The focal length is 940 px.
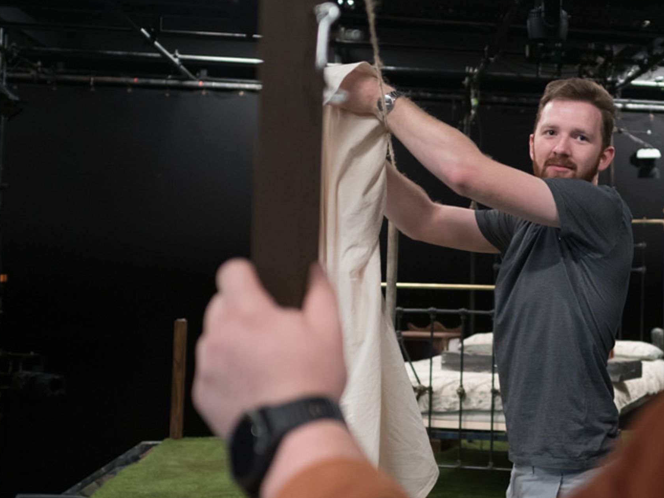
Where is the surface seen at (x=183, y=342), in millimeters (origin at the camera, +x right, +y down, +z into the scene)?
(-1175, 771, 7879)

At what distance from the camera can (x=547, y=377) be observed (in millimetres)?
2205

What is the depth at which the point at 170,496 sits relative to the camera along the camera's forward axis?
5.78 metres

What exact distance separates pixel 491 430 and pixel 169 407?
11.9 feet

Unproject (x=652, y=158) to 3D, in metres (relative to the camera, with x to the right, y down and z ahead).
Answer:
(2.72, -0.78, 7.72)

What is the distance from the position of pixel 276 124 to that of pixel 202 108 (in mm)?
8151

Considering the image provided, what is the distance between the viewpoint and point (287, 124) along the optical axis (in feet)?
2.44

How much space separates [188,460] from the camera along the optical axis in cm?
688

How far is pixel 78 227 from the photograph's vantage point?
28.7 ft

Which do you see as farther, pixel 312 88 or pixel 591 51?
pixel 591 51

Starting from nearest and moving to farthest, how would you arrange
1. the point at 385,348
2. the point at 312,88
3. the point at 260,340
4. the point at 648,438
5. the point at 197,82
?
the point at 648,438 < the point at 260,340 < the point at 312,88 < the point at 385,348 < the point at 197,82

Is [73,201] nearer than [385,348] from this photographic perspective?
No

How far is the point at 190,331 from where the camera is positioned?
8.65m

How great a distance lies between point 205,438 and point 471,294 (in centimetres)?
257

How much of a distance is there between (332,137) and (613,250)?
96cm

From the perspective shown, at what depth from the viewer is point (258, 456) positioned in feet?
1.98

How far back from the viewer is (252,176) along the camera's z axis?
873cm

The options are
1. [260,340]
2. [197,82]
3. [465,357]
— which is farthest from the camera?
[197,82]

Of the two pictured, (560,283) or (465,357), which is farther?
(465,357)

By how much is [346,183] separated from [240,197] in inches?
288

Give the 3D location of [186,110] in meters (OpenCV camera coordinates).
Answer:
(-1.25, -1.22, 8.74)

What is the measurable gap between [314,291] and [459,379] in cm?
570

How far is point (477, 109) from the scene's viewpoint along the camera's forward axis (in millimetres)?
8411
